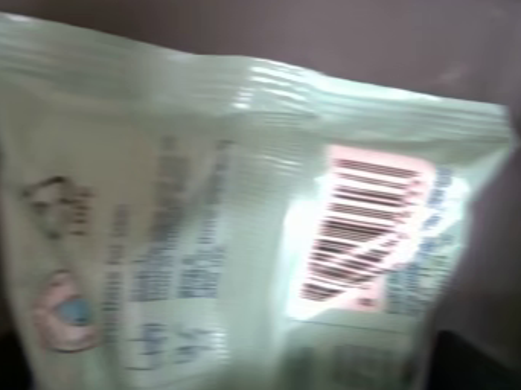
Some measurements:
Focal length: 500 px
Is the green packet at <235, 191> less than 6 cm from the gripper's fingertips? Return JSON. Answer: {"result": true}
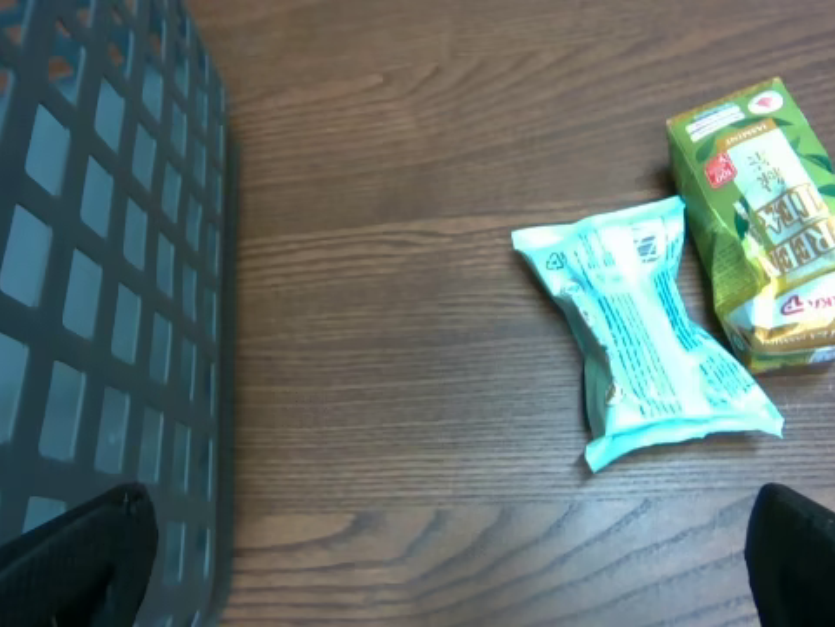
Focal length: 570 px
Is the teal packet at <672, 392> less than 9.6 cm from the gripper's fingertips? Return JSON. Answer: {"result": false}
